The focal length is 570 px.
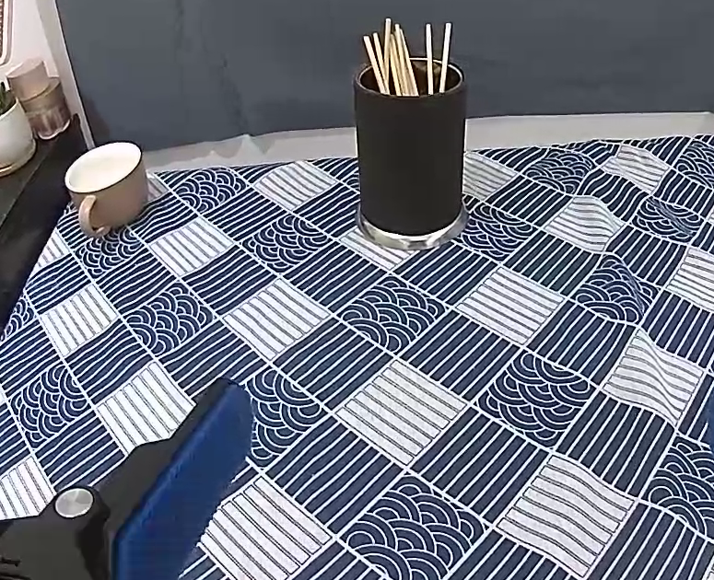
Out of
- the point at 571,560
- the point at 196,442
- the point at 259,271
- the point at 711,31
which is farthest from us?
the point at 711,31

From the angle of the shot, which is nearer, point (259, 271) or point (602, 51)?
point (259, 271)

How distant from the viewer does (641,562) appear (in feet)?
1.029

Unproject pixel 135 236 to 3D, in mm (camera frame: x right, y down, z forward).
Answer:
(-256, -55, 616)

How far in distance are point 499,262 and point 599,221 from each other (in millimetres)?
132

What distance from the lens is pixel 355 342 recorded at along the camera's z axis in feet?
1.584

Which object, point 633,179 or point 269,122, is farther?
point 269,122

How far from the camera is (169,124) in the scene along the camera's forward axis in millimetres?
726

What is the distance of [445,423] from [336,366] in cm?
10.3

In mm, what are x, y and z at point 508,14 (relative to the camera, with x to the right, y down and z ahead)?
(176, -337, 617)

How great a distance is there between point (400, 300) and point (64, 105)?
53.8 centimetres

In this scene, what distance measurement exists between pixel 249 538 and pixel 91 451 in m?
0.157

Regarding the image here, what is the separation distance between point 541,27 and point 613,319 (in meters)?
0.392

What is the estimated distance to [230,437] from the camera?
11.1 centimetres

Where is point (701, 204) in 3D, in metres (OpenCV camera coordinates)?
(0.401, -0.095, 0.571)

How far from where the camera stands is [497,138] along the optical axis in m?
0.741

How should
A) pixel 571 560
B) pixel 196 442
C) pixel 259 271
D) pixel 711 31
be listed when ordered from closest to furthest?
pixel 196 442
pixel 571 560
pixel 259 271
pixel 711 31

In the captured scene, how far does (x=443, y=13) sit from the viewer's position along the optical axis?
2.030ft

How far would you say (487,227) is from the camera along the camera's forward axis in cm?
57.7

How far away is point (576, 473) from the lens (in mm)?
369

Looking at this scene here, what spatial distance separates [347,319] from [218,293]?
0.132 meters

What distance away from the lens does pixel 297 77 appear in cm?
68.1

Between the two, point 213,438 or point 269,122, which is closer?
point 213,438
